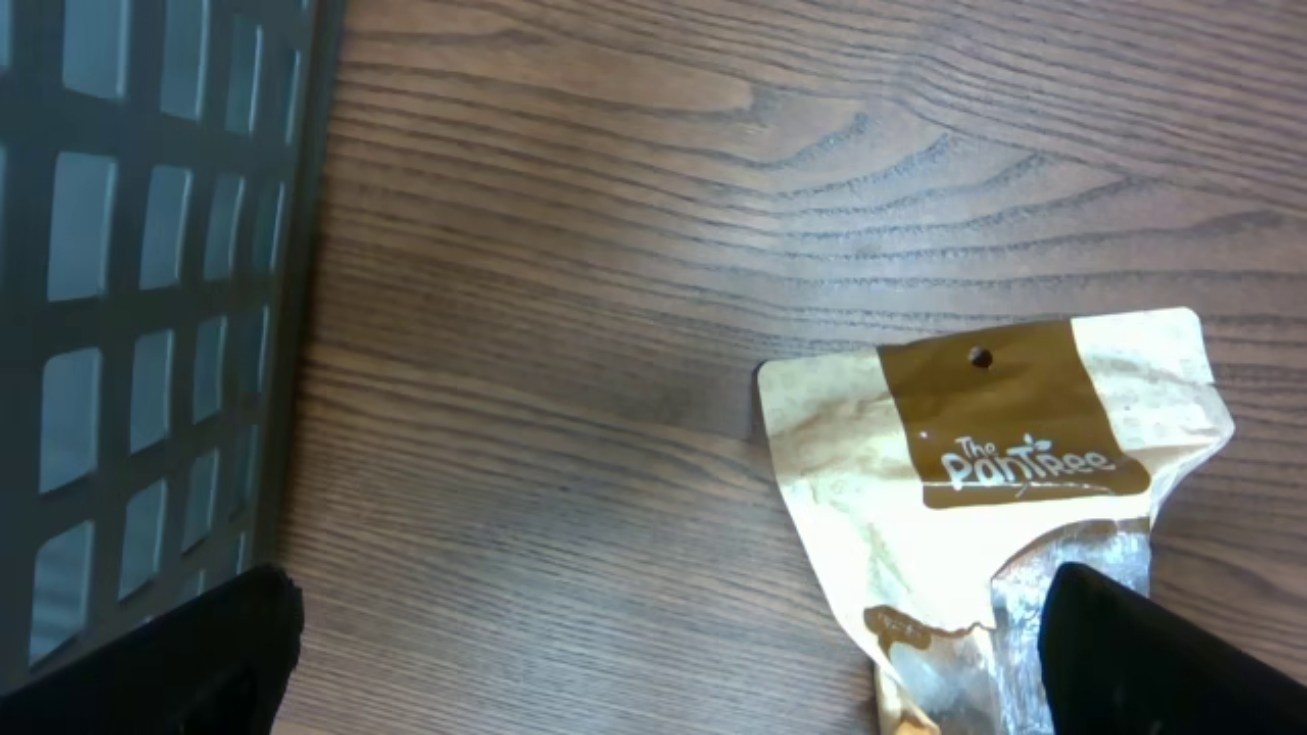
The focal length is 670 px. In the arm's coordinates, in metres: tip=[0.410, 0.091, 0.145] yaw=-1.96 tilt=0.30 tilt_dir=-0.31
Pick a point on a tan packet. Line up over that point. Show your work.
Tan packet: pixel (987, 450)
Spot straight below the gripper: (664, 398)
Error right in the image ≈ 0.105 m
Error up in the image ≈ -0.010 m
Image right, in the arm's axes = (cos(yaw), sin(yaw)) = (cos(-1.96), sin(-1.96)) = (-0.379, -0.925)
Image up, in the arm's axes = (-sin(yaw), cos(yaw)) = (0.925, -0.379)
Move = error right × image right + error up × image up = 0.105 × (-0.379, -0.925) + (-0.010) × (0.925, -0.379) = (-0.049, -0.093) m
Target = tip + move = (0.410, 0.091) + (-0.049, -0.093) = (0.361, -0.002) m
Distance to move = √((-0.049)² + (-0.093)²) = 0.105 m
Lined up before the move (within 0.02 m)? 0.105 ≥ 0.02, so no
